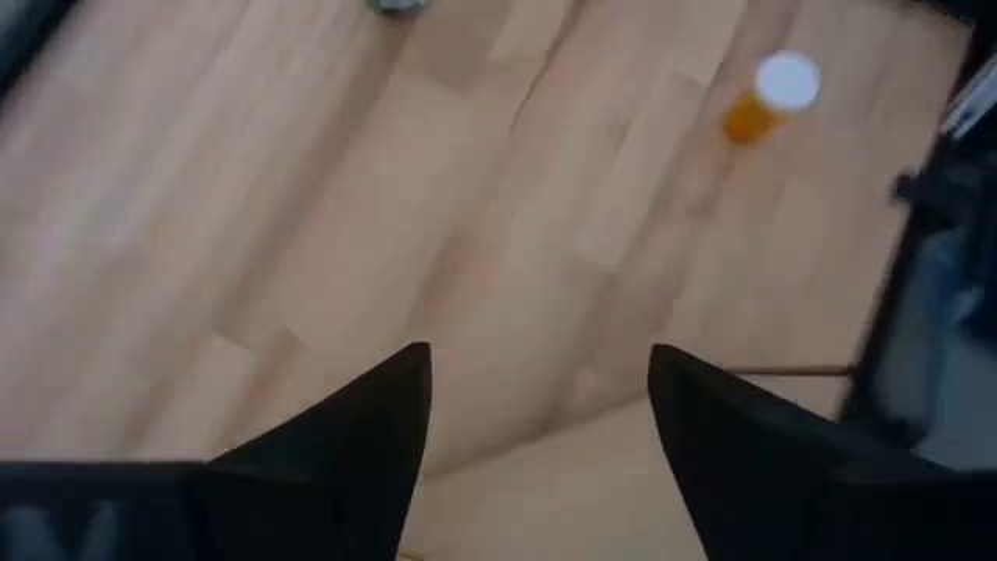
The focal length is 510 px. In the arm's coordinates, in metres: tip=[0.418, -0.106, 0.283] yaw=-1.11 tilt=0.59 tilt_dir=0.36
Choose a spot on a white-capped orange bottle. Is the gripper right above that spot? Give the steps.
White-capped orange bottle: at (784, 91)
Spot straight below the gripper: (492, 399)
Offset right in the image ≈ 0.211 m
Offset up in the image ≈ 0.218 m
Image right, in the arm's axes = (cos(yaw), sin(yaw)) = (cos(-1.11), sin(-1.11)) = (0.445, -0.896)
Image up, in the arm's axes = (-sin(yaw), cos(yaw)) = (0.896, 0.445)
Move = offset right * image right + offset up * image up = 0.211 * (0.445, -0.896) + 0.218 * (0.896, 0.445) = (0.289, -0.092) m
New position = tip + move = (0.418, -0.106) + (0.289, -0.092) = (0.707, -0.198) m
Length of the move = sqrt(0.289^2 + (-0.092)^2) = 0.303 m
Lined up (within 0.02 m)? 0.303 >= 0.02, so no
